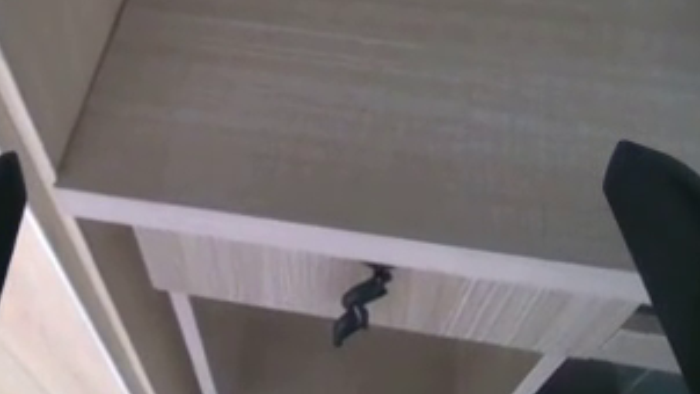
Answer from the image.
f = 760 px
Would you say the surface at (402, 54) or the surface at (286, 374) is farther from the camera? surface at (286, 374)
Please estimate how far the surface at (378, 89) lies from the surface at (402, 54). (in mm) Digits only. 28
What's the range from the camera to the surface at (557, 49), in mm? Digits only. 433
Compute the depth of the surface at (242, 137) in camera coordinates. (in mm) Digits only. 386
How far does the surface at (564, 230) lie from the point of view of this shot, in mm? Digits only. 373
